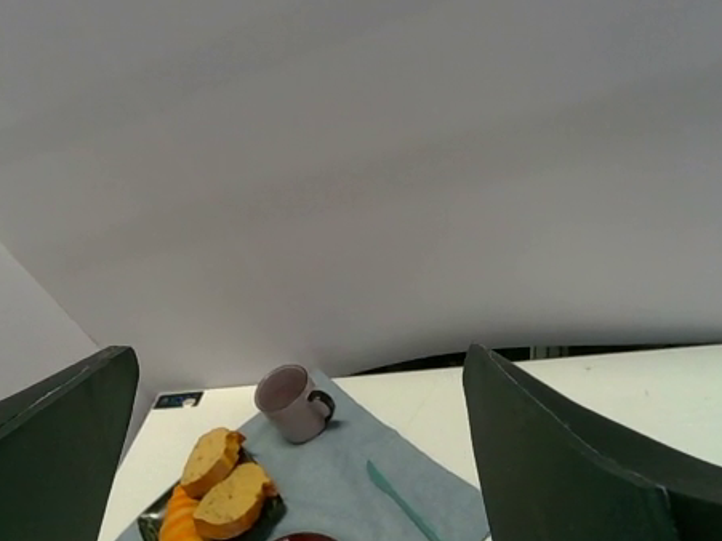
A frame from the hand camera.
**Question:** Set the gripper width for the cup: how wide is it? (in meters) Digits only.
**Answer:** 0.082

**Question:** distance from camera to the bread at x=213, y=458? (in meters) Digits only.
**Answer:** 0.907

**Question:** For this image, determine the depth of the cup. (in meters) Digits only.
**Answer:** 0.962

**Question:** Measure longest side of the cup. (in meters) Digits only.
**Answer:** 0.117

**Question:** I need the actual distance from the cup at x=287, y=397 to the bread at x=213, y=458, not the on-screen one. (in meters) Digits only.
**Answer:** 0.141

